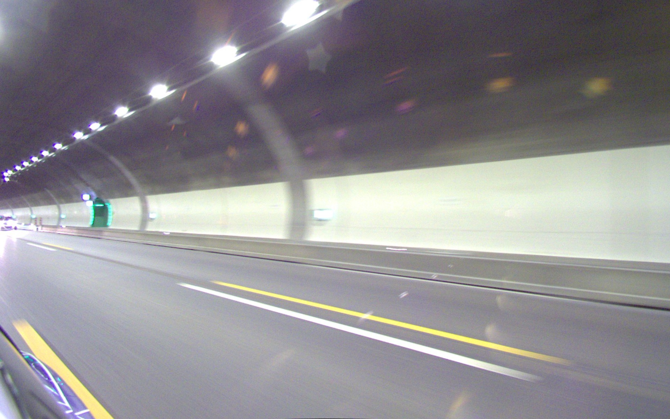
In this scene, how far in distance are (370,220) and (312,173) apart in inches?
155

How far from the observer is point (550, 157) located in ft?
34.5

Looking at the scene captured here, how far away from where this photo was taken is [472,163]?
39.4 feet

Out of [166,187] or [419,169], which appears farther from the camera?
[166,187]

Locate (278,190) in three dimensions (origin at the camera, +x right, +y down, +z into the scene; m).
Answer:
(-2.79, -0.92, 18.95)

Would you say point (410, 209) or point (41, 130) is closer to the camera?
point (410, 209)

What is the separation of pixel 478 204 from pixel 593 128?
382cm

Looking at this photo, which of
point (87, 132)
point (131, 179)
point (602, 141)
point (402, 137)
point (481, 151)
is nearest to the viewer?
point (602, 141)

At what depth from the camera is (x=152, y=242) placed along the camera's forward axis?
55.4 feet

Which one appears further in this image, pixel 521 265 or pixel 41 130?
pixel 41 130

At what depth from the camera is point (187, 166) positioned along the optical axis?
2376 cm

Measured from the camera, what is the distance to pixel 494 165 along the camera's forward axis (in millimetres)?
11589

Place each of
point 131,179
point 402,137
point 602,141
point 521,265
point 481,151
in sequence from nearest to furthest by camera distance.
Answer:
1. point 521,265
2. point 602,141
3. point 481,151
4. point 402,137
5. point 131,179

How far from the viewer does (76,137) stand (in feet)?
91.8

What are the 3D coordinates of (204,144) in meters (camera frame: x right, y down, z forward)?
(-7.50, -3.68, 20.77)

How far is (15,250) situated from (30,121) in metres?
16.8

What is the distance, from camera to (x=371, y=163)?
577 inches

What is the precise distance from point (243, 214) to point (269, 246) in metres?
10.8

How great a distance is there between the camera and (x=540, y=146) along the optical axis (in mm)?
10592

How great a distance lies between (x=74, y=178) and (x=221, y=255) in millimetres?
37849

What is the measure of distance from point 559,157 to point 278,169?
40.8ft

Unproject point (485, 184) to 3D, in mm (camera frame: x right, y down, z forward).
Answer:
(5312, -779, 11884)

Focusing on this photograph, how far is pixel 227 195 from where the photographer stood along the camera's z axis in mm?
22313
